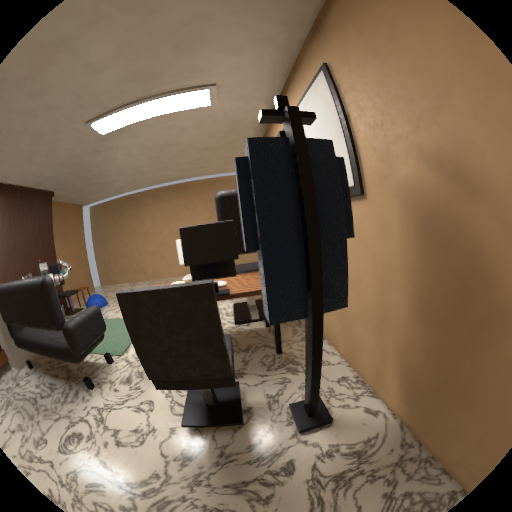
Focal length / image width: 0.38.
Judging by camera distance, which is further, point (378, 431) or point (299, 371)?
point (299, 371)

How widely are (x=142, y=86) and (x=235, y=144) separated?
8.301 feet

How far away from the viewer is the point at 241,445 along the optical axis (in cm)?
80.5

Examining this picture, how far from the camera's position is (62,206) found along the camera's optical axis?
373.7 cm

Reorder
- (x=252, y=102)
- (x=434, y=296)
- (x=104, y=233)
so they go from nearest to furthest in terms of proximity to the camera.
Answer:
(x=434, y=296)
(x=252, y=102)
(x=104, y=233)

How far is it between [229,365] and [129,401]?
1278mm

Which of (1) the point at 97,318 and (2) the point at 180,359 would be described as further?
(1) the point at 97,318

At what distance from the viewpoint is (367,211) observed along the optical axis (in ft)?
3.55

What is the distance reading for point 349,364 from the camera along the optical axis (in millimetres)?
1433

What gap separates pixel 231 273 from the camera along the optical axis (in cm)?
166.7

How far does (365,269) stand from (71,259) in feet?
24.07

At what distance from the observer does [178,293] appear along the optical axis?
762 millimetres

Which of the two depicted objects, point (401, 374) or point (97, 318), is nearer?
point (401, 374)

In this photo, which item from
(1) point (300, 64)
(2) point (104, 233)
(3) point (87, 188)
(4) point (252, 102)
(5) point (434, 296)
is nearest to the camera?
(5) point (434, 296)

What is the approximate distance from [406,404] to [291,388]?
92.1 cm

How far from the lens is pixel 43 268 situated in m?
2.00

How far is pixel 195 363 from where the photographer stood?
814 millimetres

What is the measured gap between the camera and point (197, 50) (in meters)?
1.03

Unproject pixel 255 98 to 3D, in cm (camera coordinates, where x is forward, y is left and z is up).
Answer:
(208.3, 0.7, 222.2)

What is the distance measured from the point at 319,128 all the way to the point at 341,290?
1.34 metres

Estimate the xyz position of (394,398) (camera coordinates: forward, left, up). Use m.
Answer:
(0.799, -0.931, -0.958)

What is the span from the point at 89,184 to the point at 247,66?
479.9cm

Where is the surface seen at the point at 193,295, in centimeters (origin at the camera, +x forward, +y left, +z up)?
(77.2, 26.3, -16.6)
